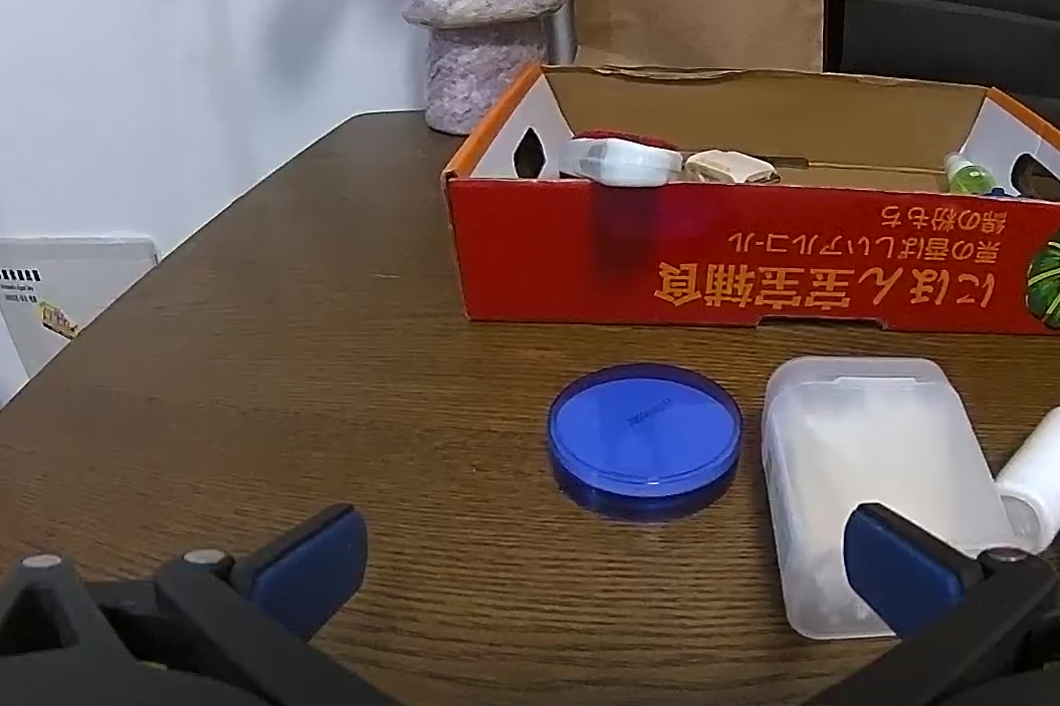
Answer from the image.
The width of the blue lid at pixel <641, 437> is 0.065 m.
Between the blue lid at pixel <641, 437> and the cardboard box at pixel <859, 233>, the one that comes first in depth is the blue lid.
